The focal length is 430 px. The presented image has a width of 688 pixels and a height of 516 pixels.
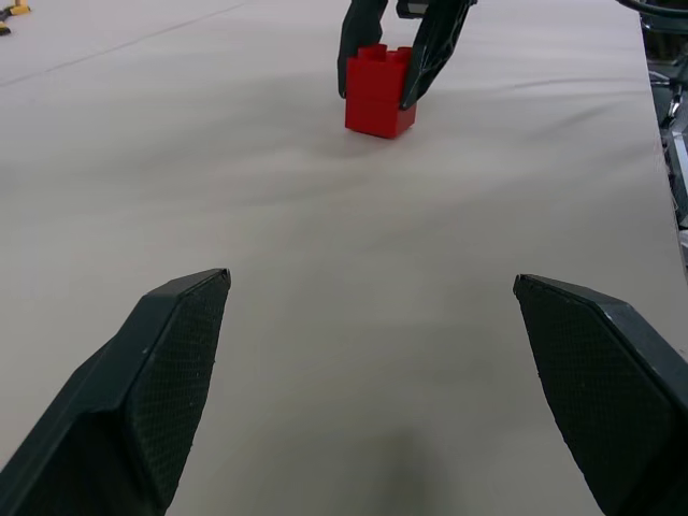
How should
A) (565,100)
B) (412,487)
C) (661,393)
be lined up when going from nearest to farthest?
(661,393), (412,487), (565,100)

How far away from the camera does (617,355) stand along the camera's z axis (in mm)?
66

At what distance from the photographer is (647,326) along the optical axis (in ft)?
0.229

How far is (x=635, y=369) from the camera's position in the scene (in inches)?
2.48

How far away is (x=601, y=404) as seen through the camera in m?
0.069

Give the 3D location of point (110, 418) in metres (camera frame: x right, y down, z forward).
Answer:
(-0.032, 0.022, 0.057)

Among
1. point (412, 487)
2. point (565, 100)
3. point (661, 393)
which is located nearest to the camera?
point (661, 393)

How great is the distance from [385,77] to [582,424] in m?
0.196

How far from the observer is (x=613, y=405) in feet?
0.217

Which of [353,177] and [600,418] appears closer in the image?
[600,418]

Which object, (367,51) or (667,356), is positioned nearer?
(667,356)

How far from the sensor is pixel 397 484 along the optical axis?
9.9cm

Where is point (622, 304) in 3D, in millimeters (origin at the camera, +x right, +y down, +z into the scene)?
(50, 8, 75)

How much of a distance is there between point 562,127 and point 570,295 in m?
0.212

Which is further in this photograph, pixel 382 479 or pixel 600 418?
pixel 382 479

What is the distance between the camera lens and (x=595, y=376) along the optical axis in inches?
2.80

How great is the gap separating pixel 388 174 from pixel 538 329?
13.1 centimetres

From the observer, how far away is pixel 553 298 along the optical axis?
0.086m

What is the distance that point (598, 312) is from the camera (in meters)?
0.073

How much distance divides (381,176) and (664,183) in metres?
0.143

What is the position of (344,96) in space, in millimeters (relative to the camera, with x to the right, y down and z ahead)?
(0, -95, 246)

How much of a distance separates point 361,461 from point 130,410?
0.062m

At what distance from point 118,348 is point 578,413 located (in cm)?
7.8
